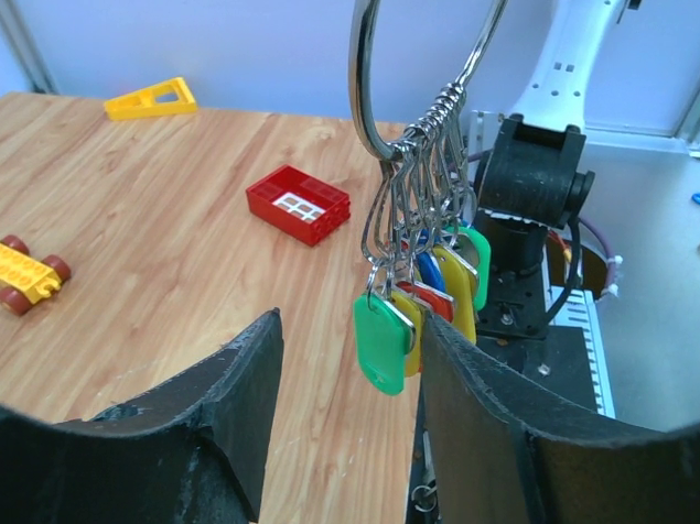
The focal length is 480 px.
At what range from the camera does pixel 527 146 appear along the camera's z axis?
385 millimetres

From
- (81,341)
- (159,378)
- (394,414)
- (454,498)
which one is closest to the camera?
(454,498)

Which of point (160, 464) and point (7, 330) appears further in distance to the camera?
point (7, 330)

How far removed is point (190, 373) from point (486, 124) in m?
0.684

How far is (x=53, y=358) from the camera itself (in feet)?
1.362

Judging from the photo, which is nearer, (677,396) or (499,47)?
(677,396)

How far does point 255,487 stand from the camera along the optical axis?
106mm

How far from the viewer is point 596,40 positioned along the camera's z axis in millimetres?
410

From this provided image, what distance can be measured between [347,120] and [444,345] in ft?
2.059

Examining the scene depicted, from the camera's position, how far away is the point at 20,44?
2.525 feet

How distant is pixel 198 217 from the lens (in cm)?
54.7

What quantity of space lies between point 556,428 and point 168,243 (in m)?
0.505

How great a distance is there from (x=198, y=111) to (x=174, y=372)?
46.0 cm

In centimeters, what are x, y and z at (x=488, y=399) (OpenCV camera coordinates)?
(2.4, 2.4, 8.3)

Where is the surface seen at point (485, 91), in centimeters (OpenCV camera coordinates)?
(19.8, -24.9, 69.4)

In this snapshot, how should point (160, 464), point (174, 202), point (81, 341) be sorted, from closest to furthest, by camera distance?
point (160, 464), point (81, 341), point (174, 202)

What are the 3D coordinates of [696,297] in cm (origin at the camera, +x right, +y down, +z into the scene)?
(33.4, 3.5, 45.0)

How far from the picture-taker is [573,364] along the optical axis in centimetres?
39.9

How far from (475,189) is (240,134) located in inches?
15.38

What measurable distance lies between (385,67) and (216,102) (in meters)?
0.288

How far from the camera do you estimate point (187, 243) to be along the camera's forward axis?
20.32 inches

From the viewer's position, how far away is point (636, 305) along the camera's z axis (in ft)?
1.463

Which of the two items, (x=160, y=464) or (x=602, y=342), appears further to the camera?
(x=602, y=342)
